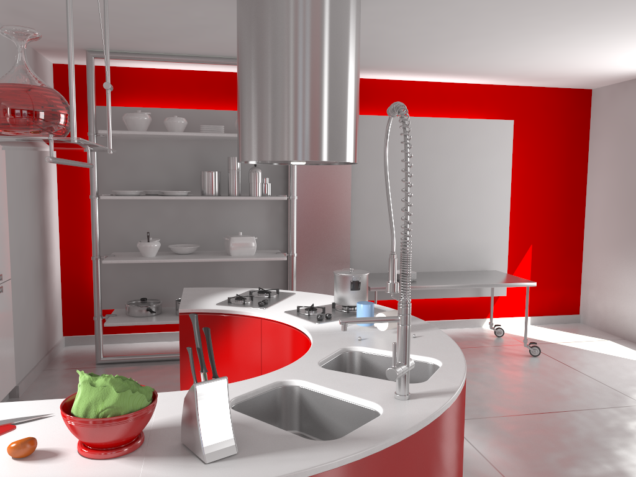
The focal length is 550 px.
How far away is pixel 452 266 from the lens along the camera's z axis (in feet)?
18.3

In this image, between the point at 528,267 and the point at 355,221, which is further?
the point at 528,267

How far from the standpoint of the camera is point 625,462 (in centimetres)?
309

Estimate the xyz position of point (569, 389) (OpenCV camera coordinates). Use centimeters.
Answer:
(192, 115, 419)

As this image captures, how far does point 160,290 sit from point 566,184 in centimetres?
443

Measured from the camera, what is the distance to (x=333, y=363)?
2.16 m

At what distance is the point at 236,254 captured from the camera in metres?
4.71

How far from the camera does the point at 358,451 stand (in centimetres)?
137

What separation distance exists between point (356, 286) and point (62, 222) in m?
3.46

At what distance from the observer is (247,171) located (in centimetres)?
508

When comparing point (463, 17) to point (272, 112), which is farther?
point (463, 17)

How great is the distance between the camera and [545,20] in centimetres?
353

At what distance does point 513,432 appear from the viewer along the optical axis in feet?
11.3

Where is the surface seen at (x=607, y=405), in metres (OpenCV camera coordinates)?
(2.04, 1.18, 3.89)

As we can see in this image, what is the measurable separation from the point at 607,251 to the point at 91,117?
5197 mm

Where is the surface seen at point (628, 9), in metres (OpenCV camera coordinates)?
(1.86, -1.37, 3.30)

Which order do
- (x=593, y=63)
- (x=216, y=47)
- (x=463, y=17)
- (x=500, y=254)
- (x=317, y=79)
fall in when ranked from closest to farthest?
(x=317, y=79) < (x=463, y=17) < (x=216, y=47) < (x=593, y=63) < (x=500, y=254)

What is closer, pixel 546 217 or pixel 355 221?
pixel 355 221

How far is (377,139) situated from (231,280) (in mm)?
1930

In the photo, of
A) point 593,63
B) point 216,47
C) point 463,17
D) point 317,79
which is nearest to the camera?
point 317,79

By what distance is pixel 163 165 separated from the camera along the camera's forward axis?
16.2 ft

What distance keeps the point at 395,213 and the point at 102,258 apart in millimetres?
2716

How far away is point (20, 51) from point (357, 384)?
4.43 feet
